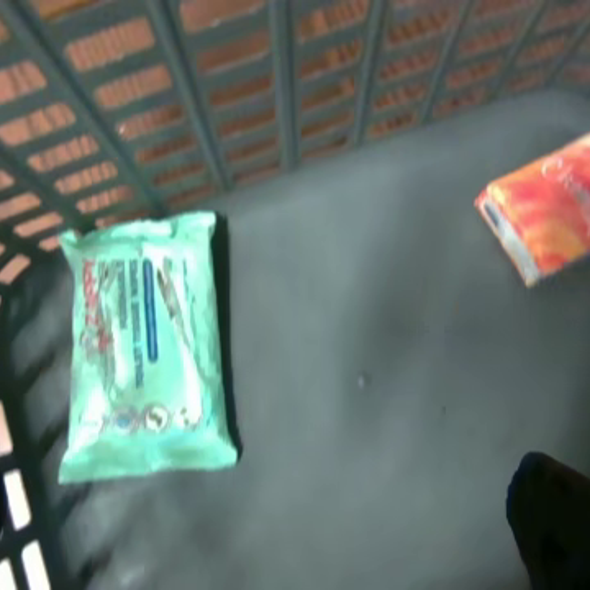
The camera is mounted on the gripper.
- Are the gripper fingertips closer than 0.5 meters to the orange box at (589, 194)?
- Yes.
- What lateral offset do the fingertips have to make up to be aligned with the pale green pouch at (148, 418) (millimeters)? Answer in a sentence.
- Relative to the jaws, the side-to-side position of the pale green pouch at (148, 418) is 50 millimeters to the left.
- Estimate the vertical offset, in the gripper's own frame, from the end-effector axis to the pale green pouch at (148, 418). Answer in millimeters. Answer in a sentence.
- The up/down offset of the pale green pouch at (148, 418) from the tool axis, in the tool frame, is 94 millimeters down.
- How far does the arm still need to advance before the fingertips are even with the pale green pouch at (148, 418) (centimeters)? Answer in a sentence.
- Measured along the approach axis, the fingertips are short of the pale green pouch at (148, 418) by 13.4 centimeters.
